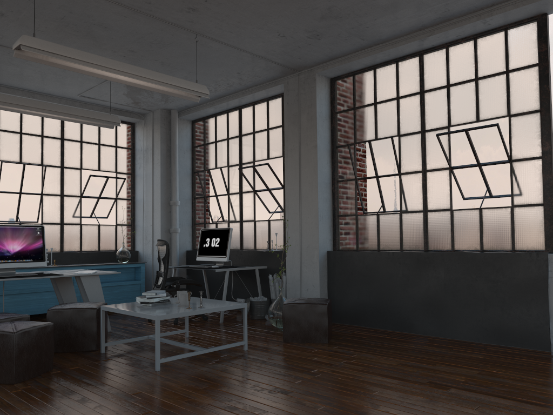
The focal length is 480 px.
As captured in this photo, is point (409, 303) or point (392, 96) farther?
point (392, 96)

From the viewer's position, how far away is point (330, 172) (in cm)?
624

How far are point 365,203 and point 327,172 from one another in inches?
25.0

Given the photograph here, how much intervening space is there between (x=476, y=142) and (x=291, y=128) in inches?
96.1

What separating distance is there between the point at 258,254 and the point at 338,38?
318 centimetres

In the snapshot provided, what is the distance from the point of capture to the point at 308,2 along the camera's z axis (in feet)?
14.7

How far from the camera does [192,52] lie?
5608mm

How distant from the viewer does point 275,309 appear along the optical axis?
558 cm

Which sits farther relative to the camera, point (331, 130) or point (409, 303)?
point (331, 130)

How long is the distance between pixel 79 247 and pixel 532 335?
6.51m

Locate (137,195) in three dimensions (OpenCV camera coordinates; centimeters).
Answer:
(-244, -44, 841)

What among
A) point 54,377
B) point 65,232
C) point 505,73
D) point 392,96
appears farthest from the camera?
point 65,232

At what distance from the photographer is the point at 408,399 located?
3111mm

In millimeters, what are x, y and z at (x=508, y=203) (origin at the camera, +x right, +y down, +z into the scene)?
(14736, -1103, 30343)

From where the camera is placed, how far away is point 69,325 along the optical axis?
457cm

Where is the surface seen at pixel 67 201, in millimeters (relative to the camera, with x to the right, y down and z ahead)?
(-3340, -312, 7640)

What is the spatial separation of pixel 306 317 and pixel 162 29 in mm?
3337

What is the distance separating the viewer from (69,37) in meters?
5.17

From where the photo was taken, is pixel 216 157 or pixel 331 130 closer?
pixel 331 130

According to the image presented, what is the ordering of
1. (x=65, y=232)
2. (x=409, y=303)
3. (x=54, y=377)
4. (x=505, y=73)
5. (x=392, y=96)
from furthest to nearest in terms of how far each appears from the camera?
(x=65, y=232) > (x=392, y=96) > (x=409, y=303) > (x=505, y=73) > (x=54, y=377)

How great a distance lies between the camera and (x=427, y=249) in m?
5.34

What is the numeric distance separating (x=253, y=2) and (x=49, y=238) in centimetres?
500

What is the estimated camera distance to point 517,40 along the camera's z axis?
15.6ft
